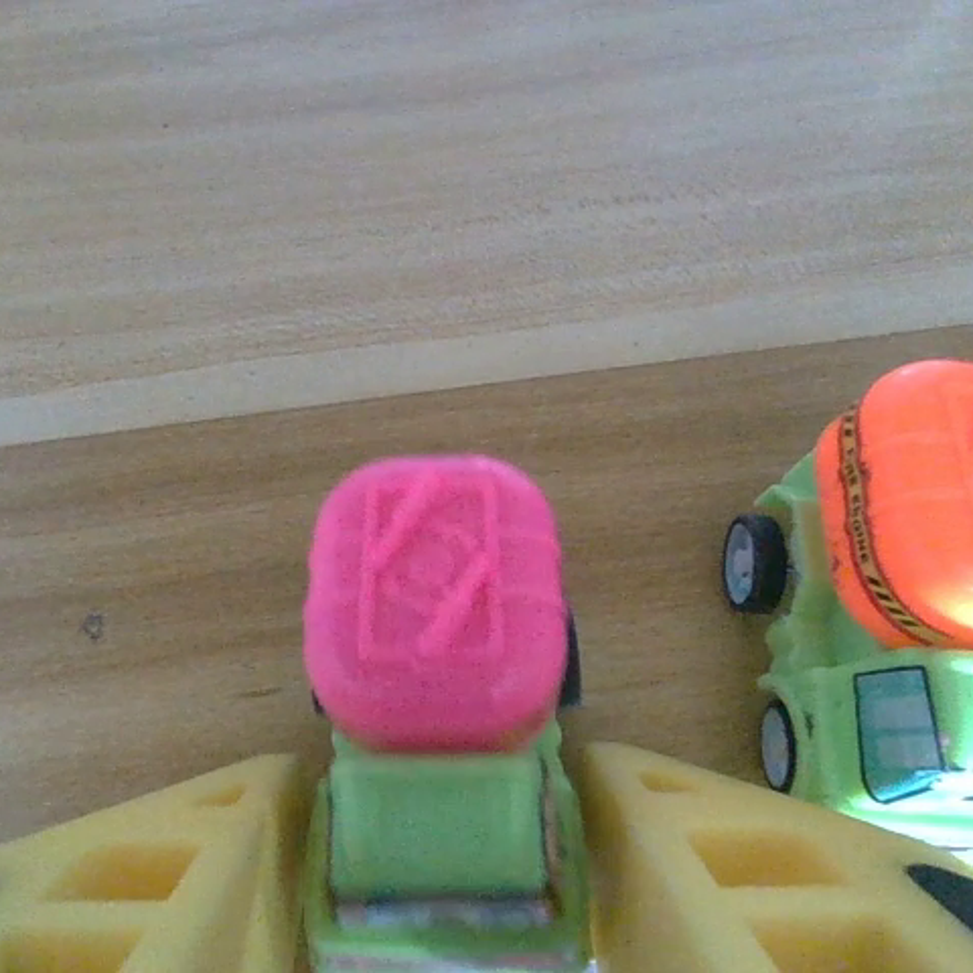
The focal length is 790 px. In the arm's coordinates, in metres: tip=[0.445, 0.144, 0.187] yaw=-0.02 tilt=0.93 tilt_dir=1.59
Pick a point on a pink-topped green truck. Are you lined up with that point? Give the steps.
Pink-topped green truck: pixel (436, 609)
Going straight down, the gripper lands at: (443, 787)
Gap right in the image ≈ 0.001 m
Gap up in the image ≈ 0.011 m
Image right, in the arm's axes = (cos(yaw), sin(yaw)) = (cos(-0.02), sin(-0.02)) = (1.000, -0.020)
Image up, in the arm's axes = (-sin(yaw), cos(yaw)) = (0.020, 1.000)
Move = gap right × image right + gap up × image up = 0.001 × (1.000, -0.020) + 0.011 × (0.020, 1.000) = (0.001, 0.011) m
New position = tip + move = (0.445, 0.144) + (0.001, 0.011) = (0.446, 0.155) m
Length of the move = √(0.001² + 0.011²) = 0.011 m
Lined up (within 0.02 m)? 0.011 < 0.02, so yes
